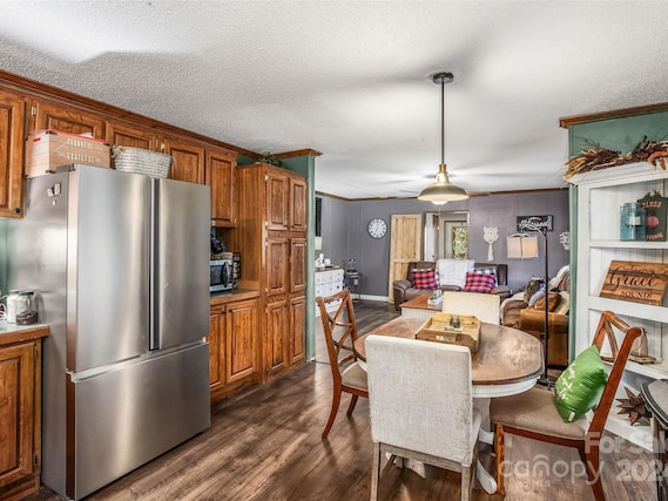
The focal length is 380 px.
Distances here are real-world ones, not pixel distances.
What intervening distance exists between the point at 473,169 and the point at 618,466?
373 centimetres

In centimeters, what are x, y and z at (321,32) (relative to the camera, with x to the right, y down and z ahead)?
(-6, -106, 183)

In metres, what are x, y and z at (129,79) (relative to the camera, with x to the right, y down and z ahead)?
(-1.28, -1.07, 2.34)

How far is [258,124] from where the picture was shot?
325 cm

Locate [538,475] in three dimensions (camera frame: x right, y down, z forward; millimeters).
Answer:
(1211, 1338, 2250)

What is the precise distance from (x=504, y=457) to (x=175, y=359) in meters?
2.15

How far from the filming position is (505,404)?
6.88 feet

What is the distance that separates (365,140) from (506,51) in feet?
6.09

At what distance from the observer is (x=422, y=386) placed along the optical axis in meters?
1.67

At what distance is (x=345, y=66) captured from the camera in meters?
2.18

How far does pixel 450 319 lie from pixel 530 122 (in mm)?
1886

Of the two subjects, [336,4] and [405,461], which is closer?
[336,4]

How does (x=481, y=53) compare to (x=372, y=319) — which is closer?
(x=481, y=53)

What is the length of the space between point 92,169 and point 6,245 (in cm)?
95

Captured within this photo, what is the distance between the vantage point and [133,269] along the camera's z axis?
2.25 meters

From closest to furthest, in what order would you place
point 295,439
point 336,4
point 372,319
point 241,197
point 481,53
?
point 336,4
point 481,53
point 295,439
point 241,197
point 372,319

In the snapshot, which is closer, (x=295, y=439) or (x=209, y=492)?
(x=209, y=492)

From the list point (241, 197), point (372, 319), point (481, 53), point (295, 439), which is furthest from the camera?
point (372, 319)

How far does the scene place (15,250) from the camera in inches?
92.2

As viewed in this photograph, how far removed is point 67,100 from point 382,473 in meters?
3.18

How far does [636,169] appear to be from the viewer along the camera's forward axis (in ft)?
8.71

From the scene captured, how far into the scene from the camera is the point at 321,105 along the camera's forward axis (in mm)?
2796

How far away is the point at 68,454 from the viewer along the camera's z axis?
202cm
